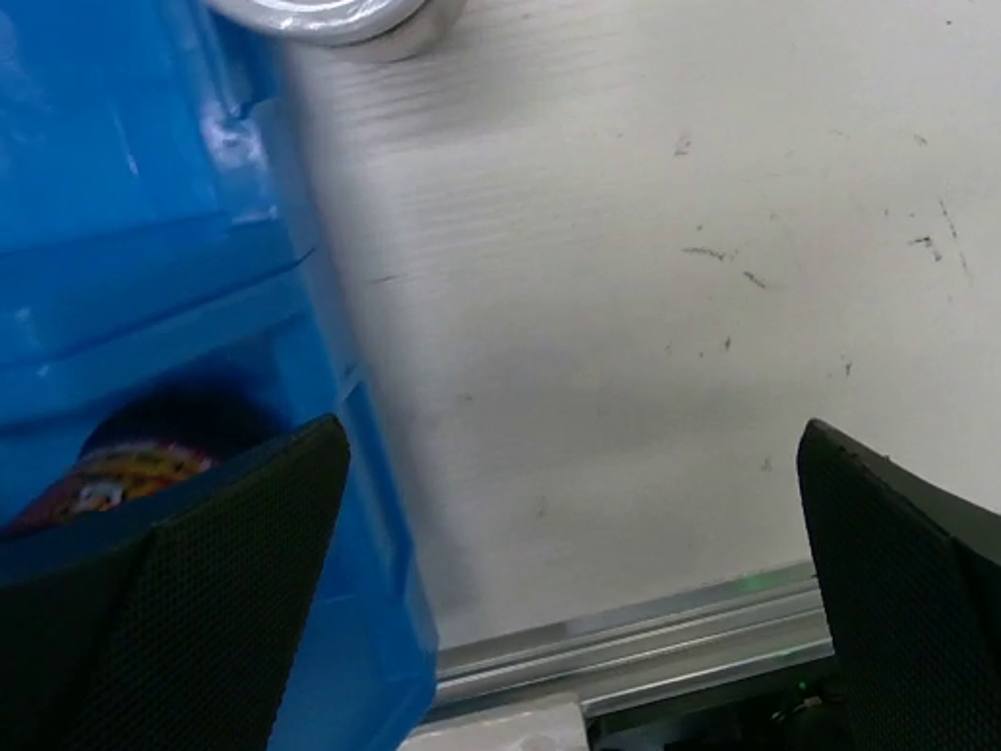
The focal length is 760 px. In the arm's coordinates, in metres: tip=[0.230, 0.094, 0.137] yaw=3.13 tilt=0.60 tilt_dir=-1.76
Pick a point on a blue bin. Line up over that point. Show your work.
Blue bin: pixel (157, 254)
Where the gripper would land: (542, 292)
Error right in the image ≈ -0.095 m
Error up in the image ≈ 0.028 m
Image right, in the arm's axes = (cos(yaw), sin(yaw)) = (cos(3.13), sin(3.13)) = (-1.000, 0.012)
Image up, in the arm's axes = (-sin(yaw), cos(yaw)) = (-0.012, -1.000)
Move = error right × image right + error up × image up = -0.095 × (-1.000, 0.012) + 0.028 × (-0.012, -1.000) = (0.095, -0.029) m
Target = tip + move = (0.230, 0.094) + (0.095, -0.029) = (0.325, 0.065) m
Distance to move = √(0.095² + (-0.029)²) = 0.099 m
Lined up before the move (within 0.02 m)? 0.099 ≥ 0.02, so no
